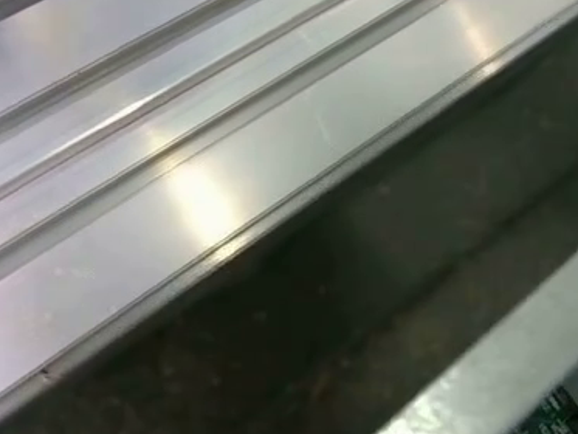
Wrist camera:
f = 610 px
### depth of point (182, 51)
about 8.9 inches

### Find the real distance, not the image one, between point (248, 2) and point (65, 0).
about 2.6 inches

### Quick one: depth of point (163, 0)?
about 9.1 inches

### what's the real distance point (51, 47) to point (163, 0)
about 1.8 inches

